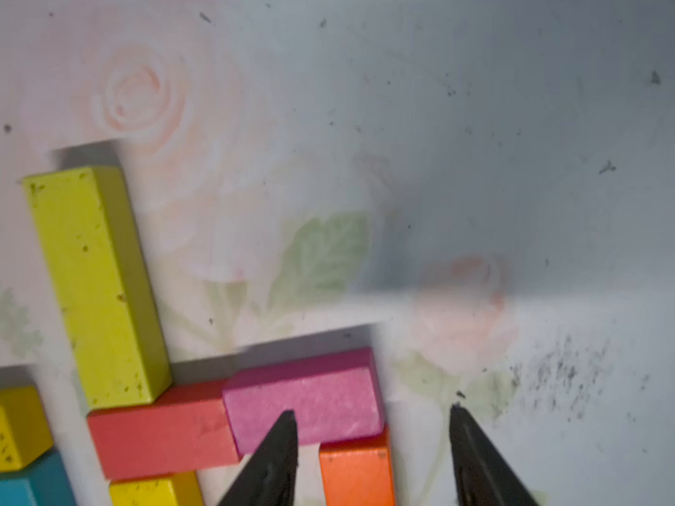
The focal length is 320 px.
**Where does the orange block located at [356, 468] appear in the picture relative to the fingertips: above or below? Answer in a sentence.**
In the picture, the orange block located at [356, 468] is below the fingertips.

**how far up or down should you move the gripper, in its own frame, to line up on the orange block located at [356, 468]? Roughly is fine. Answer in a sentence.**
Relative to where the jaws point in the wrist view, the orange block located at [356, 468] is 5 centimetres down.

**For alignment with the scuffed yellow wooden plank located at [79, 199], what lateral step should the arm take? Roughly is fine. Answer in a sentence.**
The lateral move that lines the hand up with the scuffed yellow wooden plank located at [79, 199] is 11 centimetres to the left.

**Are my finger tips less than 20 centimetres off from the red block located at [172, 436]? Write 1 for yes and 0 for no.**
1

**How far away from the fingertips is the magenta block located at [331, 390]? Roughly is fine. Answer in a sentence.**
The gap between the jaw tips and the magenta block located at [331, 390] is about 3 centimetres.

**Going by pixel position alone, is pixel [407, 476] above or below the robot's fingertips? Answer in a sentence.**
In the photo, pixel [407, 476] is below the robot's fingertips.

